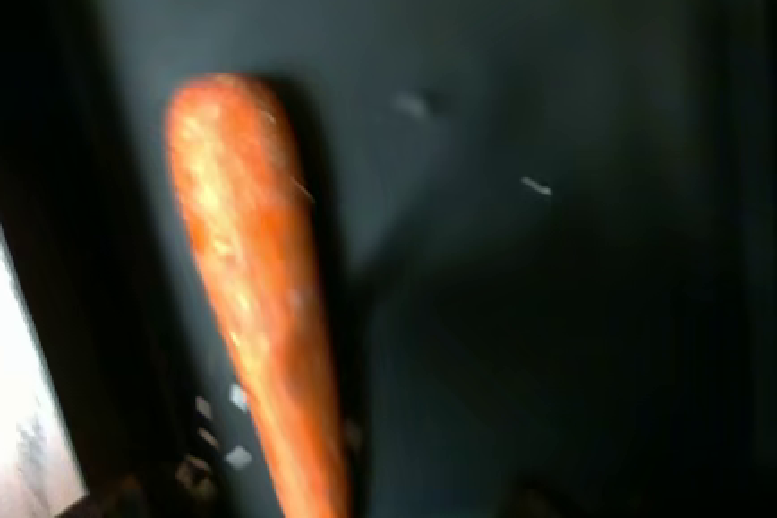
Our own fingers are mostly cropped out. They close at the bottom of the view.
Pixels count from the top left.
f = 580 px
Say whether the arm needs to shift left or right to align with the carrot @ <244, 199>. Left.
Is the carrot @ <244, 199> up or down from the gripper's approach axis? Up.
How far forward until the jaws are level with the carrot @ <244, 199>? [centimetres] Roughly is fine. 6 centimetres.
